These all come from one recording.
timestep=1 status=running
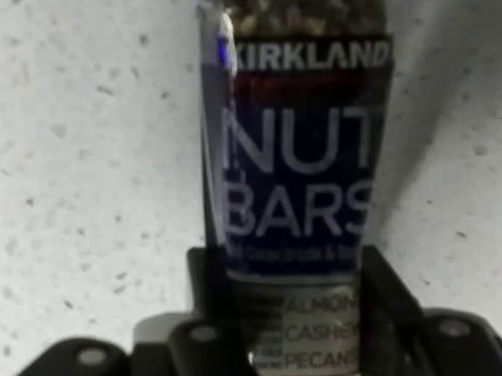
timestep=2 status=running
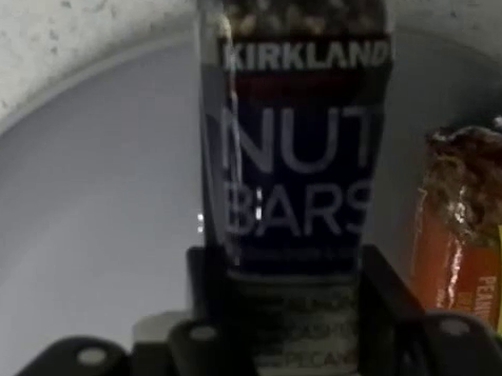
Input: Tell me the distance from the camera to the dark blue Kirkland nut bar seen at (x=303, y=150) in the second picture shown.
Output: 142 mm
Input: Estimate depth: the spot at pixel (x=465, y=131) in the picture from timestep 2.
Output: 227 mm
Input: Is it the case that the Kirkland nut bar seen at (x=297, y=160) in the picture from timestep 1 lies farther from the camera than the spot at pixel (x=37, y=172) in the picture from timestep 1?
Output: no
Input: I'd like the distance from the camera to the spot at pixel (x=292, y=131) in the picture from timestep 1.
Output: 140 mm
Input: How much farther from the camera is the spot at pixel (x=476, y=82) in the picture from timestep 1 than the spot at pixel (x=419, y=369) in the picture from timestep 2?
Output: 73 mm
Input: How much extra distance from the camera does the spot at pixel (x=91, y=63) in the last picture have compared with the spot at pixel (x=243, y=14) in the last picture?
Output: 82 mm
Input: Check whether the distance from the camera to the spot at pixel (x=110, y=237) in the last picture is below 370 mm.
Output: yes
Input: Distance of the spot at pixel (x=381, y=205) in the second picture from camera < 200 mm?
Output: no
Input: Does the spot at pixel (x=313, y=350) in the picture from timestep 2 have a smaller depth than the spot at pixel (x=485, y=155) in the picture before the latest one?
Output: yes
